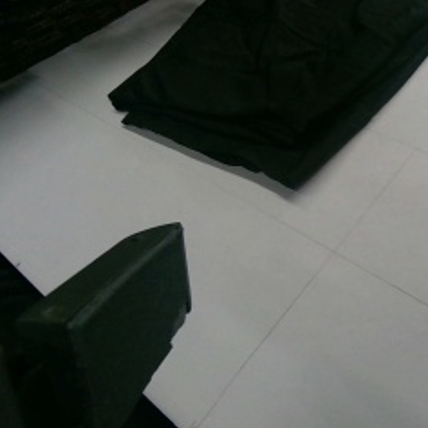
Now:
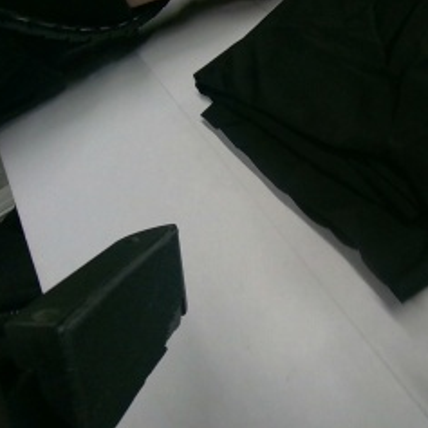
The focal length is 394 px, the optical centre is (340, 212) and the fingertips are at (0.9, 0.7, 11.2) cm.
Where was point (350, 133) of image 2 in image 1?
[239, 106]
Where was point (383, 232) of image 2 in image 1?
[274, 155]
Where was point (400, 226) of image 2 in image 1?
[284, 150]
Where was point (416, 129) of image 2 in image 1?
[284, 96]
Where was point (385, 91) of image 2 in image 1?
[259, 81]
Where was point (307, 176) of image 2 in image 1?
[214, 138]
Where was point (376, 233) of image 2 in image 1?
[269, 157]
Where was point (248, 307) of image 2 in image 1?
[187, 223]
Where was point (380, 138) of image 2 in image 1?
[260, 105]
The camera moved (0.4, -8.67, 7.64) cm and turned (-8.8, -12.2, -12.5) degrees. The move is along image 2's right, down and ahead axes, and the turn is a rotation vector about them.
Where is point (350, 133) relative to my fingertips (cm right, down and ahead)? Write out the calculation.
In image 1: (239, 106)
Lens distortion: small
Without the rotation = (239, 106) rotated by (8.8, 12.2, 12.5) degrees = (354, 30)
Disparity in y = 30 − 133 = -103 px
Pixels from centre = 30 − 212 = -182 px
Depth = (focal length × move down − pixels from centre × move ahead) / disparity = (394 × (-8.67) − (-182) × 7.64) / (-103) = (-3415.98 − (-1390.48)) / (-103) = -2025.5 / (-103) = 19.7 cm
Right of the camera = (x − centre x) × depth / focal length = (350 − 340) × 19.7 / 394 = 0.5 cm
Down from the camera = (y − centre y) × depth / focal length = (133 − 212) × 19.7 / 394 = -3.9 cm
Offset = (right, down, depth) − fingertips = (0.5, -3.9, 19.7) − (0.9, 0.7, 11.2) = (-0.4, -4.6, 8.5) cm
If I closed now, would that point be between the fingertips? no
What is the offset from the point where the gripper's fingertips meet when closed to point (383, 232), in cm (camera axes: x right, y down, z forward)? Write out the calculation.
In image 1: (274, 155)
Lens distortion: small
Without the rotation = (274, 155) rotated by (8.8, 12.2, 12.5) degrees = (378, 88)
Disparity in y = 88 − 232 = -144 px
Pixels from centre = 88 − 212 = -124 px
Depth = (focal length × move down − pixels from centre × move ahead) / disparity = (394 × (-8.67) − (-124) × 7.64) / (-144) = (-3415.98 − (-947.36)) / (-144) = -2468.62 / (-144) = 17.1 cm
Right of the camera = (x − centre x) × depth / focal length = (383 − 340) × 17.1 / 394 = 1.9 cm
Down from the camera = (y − centre y) × depth / focal length = (232 − 212) × 17.1 / 394 = 0.9 cm
Offset = (right, down, depth) − fingertips = (1.9, 0.9, 17.1) − (0.9, 0.7, 11.2) = (1.0, 0.2, 5.9) cm
If I closed now, would that point be between the fingertips? no
